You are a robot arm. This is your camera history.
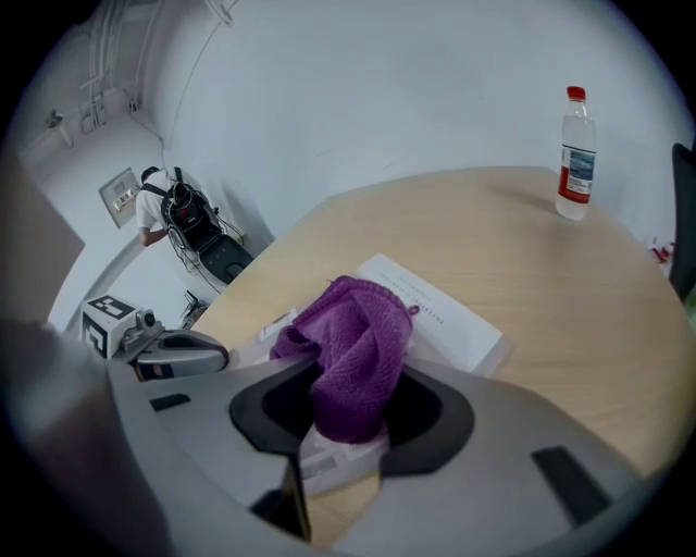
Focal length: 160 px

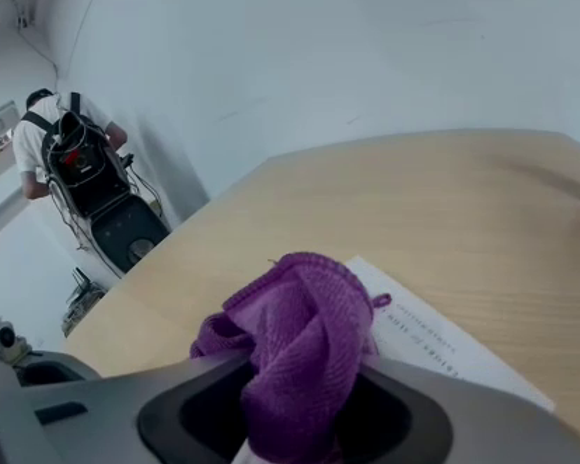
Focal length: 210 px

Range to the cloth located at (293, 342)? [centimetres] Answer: 7.0
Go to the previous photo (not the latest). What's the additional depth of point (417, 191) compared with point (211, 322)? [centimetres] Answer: 12.8
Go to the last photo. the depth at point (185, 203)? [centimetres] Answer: 139.7
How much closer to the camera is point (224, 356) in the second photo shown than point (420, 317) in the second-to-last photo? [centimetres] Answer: 5.1
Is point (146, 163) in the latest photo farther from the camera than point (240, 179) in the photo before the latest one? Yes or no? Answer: yes
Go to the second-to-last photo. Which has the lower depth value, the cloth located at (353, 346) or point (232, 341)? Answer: cloth located at (353, 346)
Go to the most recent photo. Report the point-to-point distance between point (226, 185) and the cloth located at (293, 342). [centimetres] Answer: 112.1
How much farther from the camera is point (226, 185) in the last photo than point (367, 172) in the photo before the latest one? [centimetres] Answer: 39.5
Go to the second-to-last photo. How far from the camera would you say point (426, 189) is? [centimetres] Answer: 45.0
